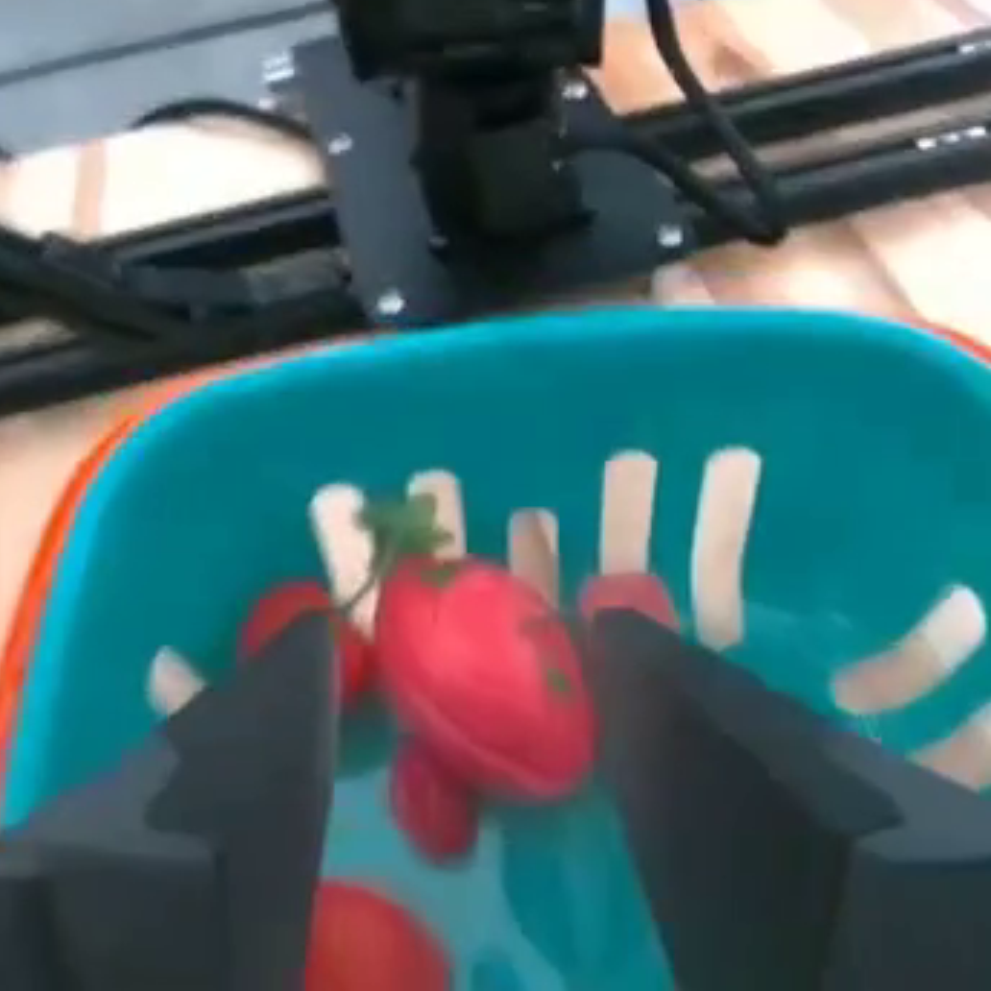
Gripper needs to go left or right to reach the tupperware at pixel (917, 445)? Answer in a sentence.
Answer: The tupperware at pixel (917, 445) lies to the gripper's right.
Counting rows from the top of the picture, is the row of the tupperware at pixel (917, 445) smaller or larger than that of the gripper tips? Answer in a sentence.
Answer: The row number is smaller for the tupperware at pixel (917, 445).
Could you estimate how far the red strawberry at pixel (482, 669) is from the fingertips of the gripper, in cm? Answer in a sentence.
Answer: Measured at the fingertips, my distance to the red strawberry at pixel (482, 669) is 12.3 centimeters.
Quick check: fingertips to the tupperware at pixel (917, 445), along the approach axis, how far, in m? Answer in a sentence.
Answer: In the gripper's forward direction, the gap from the tips to the tupperware at pixel (917, 445) measures 0.108 meters.
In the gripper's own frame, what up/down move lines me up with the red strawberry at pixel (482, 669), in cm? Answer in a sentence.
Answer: The up/down move of the end effector in its own frame that lines it up with the red strawberry at pixel (482, 669) is 6.8 centimeters down.
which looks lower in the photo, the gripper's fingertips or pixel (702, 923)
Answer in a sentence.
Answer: Pixel (702, 923) is lower in the photo.
